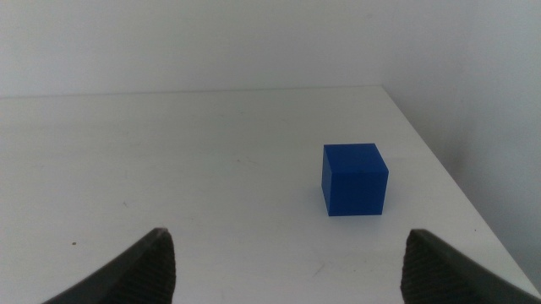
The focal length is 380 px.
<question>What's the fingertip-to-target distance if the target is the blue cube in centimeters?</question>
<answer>Approximately 23.3 centimeters.</answer>
